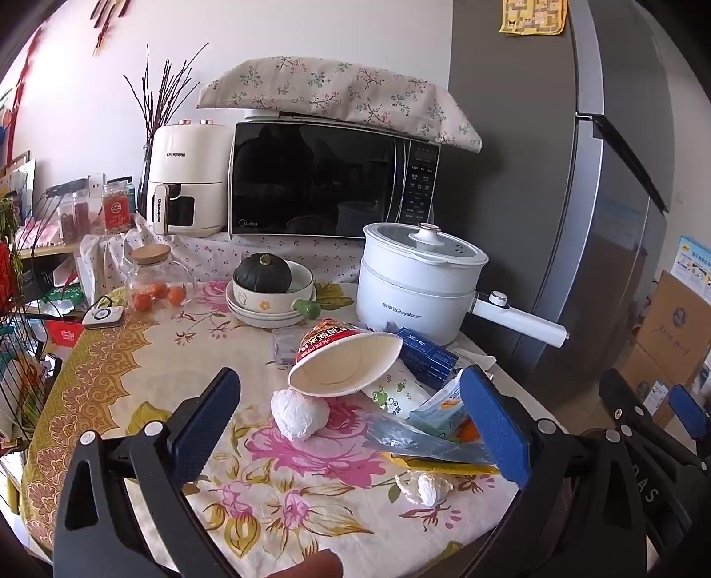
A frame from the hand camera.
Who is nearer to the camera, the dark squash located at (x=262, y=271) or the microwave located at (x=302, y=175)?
Of the dark squash located at (x=262, y=271) and the microwave located at (x=302, y=175), nearest the camera position is the dark squash.
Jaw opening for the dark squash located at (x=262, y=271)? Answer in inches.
The physical width of the dark squash located at (x=262, y=271) comes out to 3.9in.
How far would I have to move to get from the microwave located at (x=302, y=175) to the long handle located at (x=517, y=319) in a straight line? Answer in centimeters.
Going straight from the microwave located at (x=302, y=175) to the long handle located at (x=517, y=319) covers 50.8cm.
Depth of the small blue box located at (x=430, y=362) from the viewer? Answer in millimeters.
The camera is separated from the small blue box located at (x=430, y=362) by 374mm.
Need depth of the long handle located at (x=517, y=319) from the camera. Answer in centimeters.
In this image, the depth of the long handle located at (x=517, y=319) is roughly 43.0cm.
